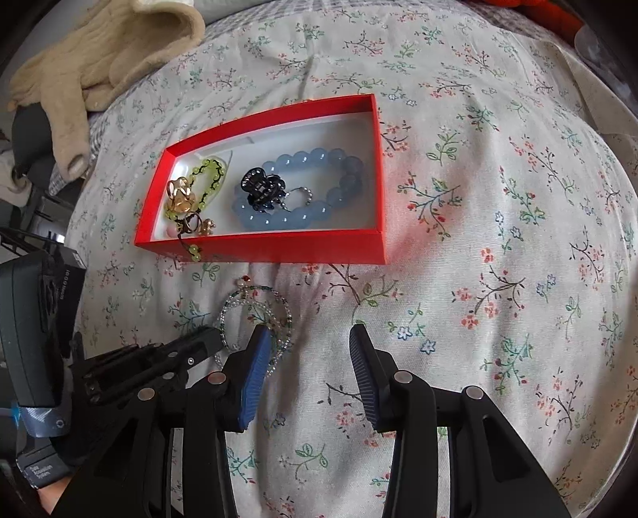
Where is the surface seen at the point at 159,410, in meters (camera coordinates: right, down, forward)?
(-0.051, 0.047, 0.061)

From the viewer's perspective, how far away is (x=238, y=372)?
0.082 metres

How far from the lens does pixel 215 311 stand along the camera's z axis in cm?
18.2

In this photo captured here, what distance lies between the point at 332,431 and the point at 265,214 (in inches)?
5.40

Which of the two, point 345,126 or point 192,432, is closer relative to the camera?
point 192,432

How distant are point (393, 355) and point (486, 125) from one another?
20.3 centimetres

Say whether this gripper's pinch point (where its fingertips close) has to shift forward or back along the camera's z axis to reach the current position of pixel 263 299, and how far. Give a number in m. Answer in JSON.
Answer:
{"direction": "forward", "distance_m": 0.045}

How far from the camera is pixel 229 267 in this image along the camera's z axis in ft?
0.618

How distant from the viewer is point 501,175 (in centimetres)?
13.5

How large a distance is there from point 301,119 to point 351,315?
132 millimetres

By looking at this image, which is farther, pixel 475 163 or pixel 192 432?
pixel 475 163

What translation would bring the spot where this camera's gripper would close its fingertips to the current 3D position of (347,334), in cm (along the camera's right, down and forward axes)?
(2.0, 0.3, 1.5)

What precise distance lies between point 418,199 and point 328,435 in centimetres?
16.7

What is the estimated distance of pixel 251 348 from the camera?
0.319 feet

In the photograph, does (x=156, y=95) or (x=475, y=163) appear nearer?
(x=475, y=163)

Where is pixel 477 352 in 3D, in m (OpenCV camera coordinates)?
(0.103, 0.052, 0.121)

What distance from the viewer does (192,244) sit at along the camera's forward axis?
13.7 centimetres

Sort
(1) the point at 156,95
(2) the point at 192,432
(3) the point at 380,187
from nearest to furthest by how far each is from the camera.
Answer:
(2) the point at 192,432, (3) the point at 380,187, (1) the point at 156,95

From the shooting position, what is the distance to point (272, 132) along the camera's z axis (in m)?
0.150

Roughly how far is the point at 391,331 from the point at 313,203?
8.6 cm

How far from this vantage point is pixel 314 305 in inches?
6.12

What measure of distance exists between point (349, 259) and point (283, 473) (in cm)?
15.2

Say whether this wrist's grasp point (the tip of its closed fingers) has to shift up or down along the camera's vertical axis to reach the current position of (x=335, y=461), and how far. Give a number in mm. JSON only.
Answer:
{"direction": "down", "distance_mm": 85}

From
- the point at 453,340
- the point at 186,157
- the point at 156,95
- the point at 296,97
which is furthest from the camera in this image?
the point at 156,95

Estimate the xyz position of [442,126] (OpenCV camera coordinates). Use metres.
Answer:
(0.109, -0.119, 0.159)

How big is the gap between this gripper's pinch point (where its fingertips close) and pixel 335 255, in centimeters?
4.7

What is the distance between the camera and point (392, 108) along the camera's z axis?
17.3cm
